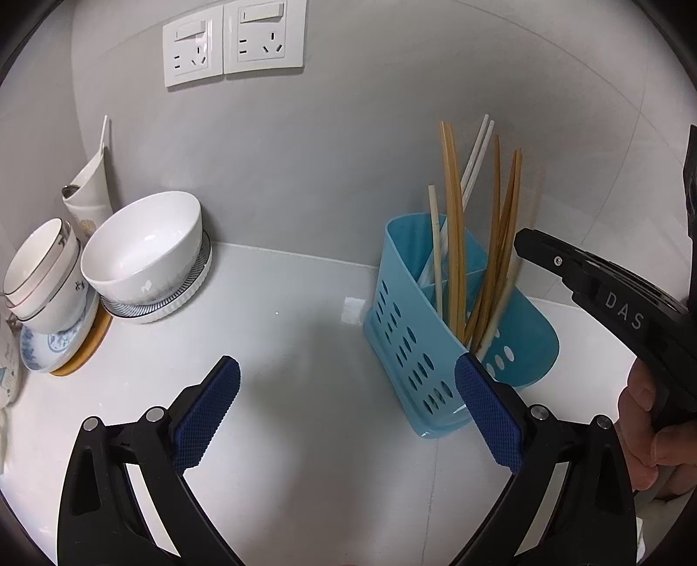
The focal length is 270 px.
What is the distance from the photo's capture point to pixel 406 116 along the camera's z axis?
0.210 meters

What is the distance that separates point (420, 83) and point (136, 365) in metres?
0.414

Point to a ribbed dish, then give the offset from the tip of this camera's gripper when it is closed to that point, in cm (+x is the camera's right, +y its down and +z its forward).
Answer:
[144, 252], offset (-29.2, -8.4, 17.6)

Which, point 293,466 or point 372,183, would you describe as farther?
point 372,183

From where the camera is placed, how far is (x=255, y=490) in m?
0.170

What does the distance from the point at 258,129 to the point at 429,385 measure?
291mm

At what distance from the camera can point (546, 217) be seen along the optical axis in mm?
250

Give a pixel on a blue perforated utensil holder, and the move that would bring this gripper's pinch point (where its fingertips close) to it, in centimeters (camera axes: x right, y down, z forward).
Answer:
[417, 330], offset (5.1, -0.4, 5.2)

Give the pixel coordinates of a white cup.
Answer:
(91, 191)

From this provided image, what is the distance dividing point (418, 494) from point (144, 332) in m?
0.345

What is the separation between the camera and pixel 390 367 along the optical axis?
0.244 meters

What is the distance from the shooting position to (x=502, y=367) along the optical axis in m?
0.192

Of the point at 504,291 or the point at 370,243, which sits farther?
the point at 370,243

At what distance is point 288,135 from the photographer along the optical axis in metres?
0.241

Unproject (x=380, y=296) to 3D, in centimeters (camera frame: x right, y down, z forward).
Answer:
(3.0, 0.8, 23.5)

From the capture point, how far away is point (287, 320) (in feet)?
0.959

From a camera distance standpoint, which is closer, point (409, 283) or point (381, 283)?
point (409, 283)

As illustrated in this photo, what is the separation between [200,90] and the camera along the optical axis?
200 mm

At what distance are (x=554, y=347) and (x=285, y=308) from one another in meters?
0.269

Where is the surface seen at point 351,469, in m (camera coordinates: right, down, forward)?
(0.005, 0.159, 0.192)
